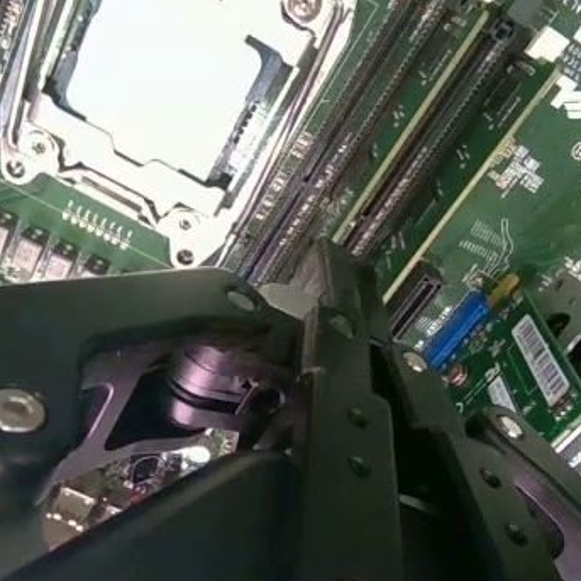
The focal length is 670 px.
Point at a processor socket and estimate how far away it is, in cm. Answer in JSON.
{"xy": [193, 43], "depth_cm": 17.2}
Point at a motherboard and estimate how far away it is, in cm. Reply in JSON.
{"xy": [561, 122], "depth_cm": 18.6}
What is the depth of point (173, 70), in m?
0.176
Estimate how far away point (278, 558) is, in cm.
7.3
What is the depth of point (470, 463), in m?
0.099
